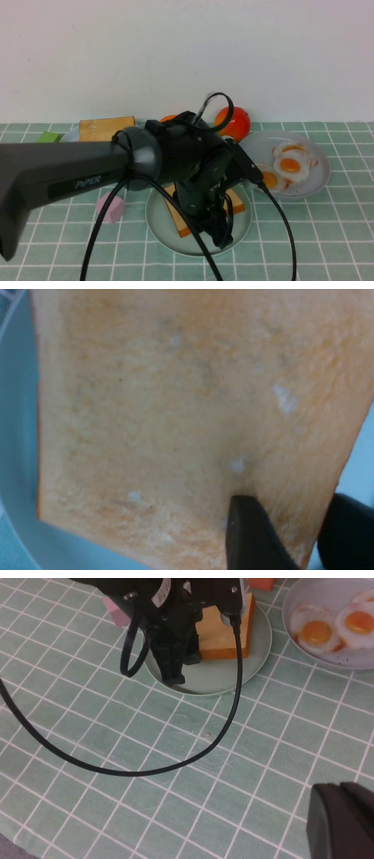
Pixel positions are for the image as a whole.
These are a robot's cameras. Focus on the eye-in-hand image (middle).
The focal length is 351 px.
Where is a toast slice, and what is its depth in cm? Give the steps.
Pixel: (173, 405)
Edge pixels: (38, 429), (360, 429)
Span in the image = 360 - 38 = 322 px
Physical span ≈ 9.7 cm
Distance from the camera = focal length * physical span / span in the image = 351 * 9.7 / 322 = 10.6 cm
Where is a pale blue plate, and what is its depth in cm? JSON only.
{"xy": [10, 425], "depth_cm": 16.4}
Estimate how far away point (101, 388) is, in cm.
11.0
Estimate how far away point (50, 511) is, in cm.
12.5
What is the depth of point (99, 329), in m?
0.10
